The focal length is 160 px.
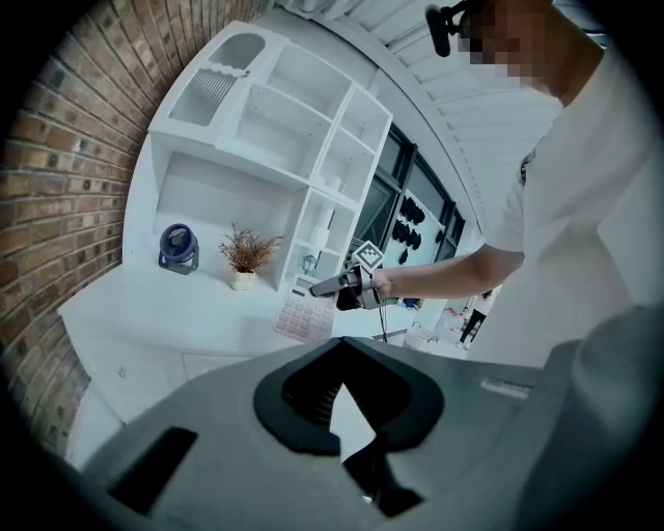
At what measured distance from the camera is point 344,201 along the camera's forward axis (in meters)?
0.733

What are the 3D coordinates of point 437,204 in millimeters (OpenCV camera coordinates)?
(1817, -1057, 2406)

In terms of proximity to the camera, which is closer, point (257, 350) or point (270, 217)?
point (257, 350)

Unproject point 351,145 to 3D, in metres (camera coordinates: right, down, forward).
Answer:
(0.085, -0.629, 0.713)

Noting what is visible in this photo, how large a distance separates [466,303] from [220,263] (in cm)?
436.2

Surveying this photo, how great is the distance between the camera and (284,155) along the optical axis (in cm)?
72.4

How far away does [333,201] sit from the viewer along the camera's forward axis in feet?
2.399

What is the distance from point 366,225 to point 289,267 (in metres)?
1.117

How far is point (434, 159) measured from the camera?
1730 millimetres

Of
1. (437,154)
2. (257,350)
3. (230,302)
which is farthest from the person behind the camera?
(437,154)

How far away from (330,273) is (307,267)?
143 mm

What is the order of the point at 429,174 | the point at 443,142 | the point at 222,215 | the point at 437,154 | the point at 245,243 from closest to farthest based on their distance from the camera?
the point at 245,243, the point at 222,215, the point at 443,142, the point at 437,154, the point at 429,174

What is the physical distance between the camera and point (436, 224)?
2.486m

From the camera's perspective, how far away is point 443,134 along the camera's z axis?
1339 mm

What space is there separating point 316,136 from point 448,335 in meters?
3.200

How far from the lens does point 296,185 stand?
2.262 ft

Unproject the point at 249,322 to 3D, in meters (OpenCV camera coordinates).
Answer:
(-0.266, 0.181, 0.435)

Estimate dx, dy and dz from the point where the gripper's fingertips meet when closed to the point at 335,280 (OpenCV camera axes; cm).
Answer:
(-0.7, -1.6, 24.4)

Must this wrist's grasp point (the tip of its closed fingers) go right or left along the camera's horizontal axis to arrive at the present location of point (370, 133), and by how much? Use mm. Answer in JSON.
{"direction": "right", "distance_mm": 211}

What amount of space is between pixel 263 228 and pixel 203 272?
0.388m

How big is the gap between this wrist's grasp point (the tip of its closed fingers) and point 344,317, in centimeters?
62.2

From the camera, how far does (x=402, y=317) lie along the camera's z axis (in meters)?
2.042

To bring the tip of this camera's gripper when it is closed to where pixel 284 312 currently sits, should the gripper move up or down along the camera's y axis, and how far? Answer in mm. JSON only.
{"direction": "down", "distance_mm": 47}

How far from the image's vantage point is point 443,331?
7.989 feet

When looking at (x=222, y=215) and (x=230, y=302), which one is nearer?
(x=230, y=302)

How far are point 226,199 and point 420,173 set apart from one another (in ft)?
7.930

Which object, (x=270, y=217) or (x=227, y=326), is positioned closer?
(x=227, y=326)
